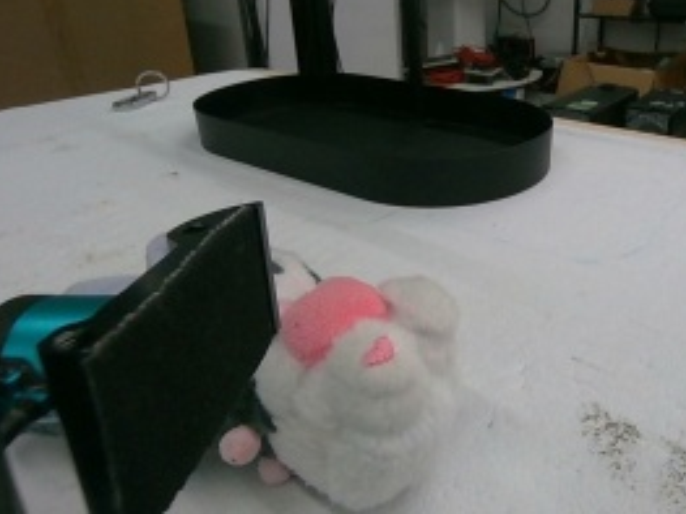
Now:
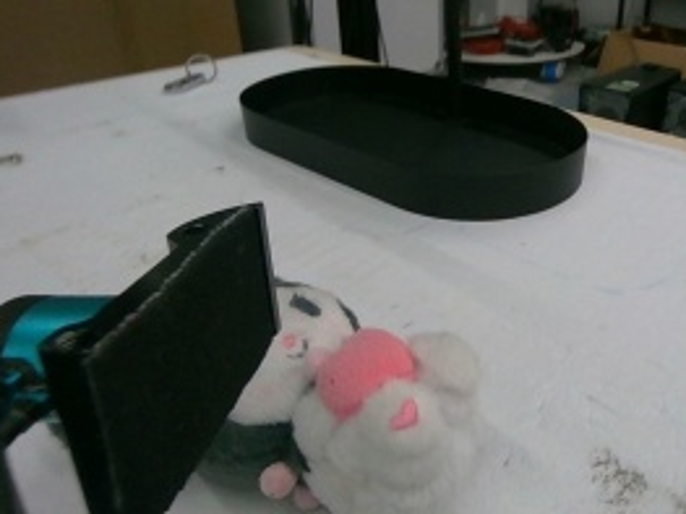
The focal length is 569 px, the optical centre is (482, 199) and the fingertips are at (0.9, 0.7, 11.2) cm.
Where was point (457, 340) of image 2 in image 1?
[432, 284]
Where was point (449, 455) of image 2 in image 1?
[429, 398]
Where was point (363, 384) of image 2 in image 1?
[332, 326]
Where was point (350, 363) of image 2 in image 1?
[316, 306]
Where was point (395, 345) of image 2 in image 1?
[364, 289]
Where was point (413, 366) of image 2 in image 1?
[385, 309]
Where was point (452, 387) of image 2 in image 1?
[429, 329]
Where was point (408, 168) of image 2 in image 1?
[372, 155]
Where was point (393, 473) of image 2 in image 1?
[368, 414]
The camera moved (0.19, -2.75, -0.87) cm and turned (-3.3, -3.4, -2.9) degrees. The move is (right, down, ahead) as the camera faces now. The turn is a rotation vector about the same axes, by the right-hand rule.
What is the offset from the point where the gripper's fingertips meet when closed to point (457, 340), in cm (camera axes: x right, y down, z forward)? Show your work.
Match in image 1: (432, 284)
Lens distortion: small
Corrected for the turn = (432, 284) rotated by (3.3, 3.4, 2.9) degrees = (463, 249)
Disparity in y = 249 - 340 = -91 px
Pixels from centre = 249 - 199 = 50 px
Depth = (focal length * move down - pixels from centre * move ahead) / disparity = (569 * (-2.75) - 50 * (-0.87)) / (-91) = (-1564.75 - (-43.5)) / (-91) = -1521.25 / (-91) = 16.7 cm
Right of the camera = (x - centre x) * depth / focal length = (457 - 482) * 16.7 / 569 = -0.7 cm
Down from the camera = (y - centre y) * depth / focal length = (340 - 199) * 16.7 / 569 = 4.1 cm
From the fingertips = (right, down, depth) - fingertips = (-0.7, 4.1, 16.7) - (0.9, 0.7, 11.2) = (-1.6, 3.4, 5.5) cm
Is that point where the fingertips would close? no
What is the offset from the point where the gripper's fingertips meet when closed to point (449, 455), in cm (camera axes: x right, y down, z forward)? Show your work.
Match in image 1: (429, 398)
Lens distortion: small
Corrected for the turn = (429, 398) rotated by (3.3, 3.4, 2.9) degrees = (455, 359)
Disparity in y = 359 - 455 = -96 px
Pixels from centre = 359 - 199 = 160 px
Depth = (focal length * move down - pixels from centre * move ahead) / disparity = (569 * (-2.75) - 160 * (-0.87)) / (-96) = (-1564.75 - (-139.2)) / (-96) = -1425.55 / (-96) = 14.8 cm
Right of the camera = (x - centre x) * depth / focal length = (449 - 482) * 14.8 / 569 = -0.9 cm
Down from the camera = (y - centre y) * depth / focal length = (455 - 199) * 14.8 / 569 = 6.7 cm
From the fingertips = (right, down, depth) - fingertips = (-0.9, 6.7, 14.8) - (0.9, 0.7, 11.2) = (-1.8, 6.0, 3.6) cm
Is that point where the fingertips would close? no
